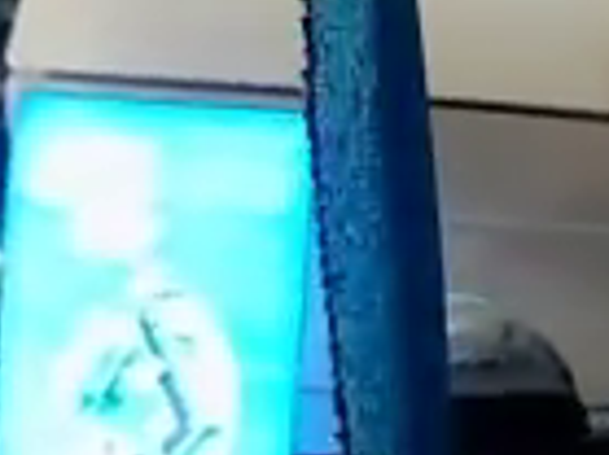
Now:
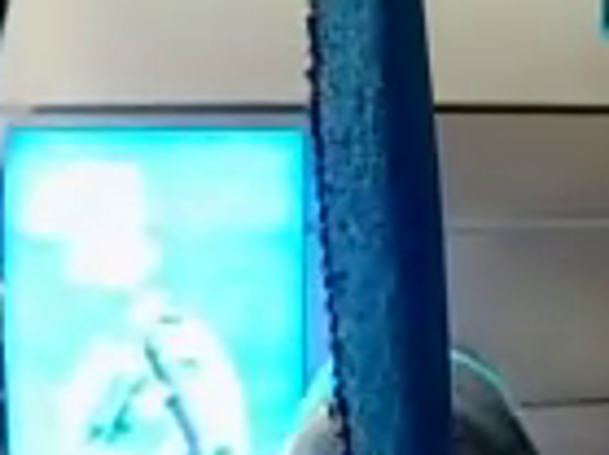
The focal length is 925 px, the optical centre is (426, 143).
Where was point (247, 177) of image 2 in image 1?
[256, 157]
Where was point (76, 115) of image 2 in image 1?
[90, 84]
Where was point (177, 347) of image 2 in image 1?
[173, 323]
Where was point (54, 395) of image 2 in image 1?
[48, 363]
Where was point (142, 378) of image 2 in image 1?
[135, 351]
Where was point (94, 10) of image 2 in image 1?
out of view
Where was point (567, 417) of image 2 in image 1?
hidden
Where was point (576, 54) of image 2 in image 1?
[593, 58]
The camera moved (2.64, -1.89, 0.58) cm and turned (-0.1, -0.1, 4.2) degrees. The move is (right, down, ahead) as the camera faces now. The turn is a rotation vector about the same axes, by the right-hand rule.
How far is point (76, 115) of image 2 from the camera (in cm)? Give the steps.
Match in image 1: (90, 84)
Lens distortion: too large to triangulate
Depth by eye ≈ 188.3 cm
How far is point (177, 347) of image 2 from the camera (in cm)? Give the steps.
Match in image 1: (173, 323)
Lens distortion: too large to triangulate
Depth by eye ≈ 182.0 cm
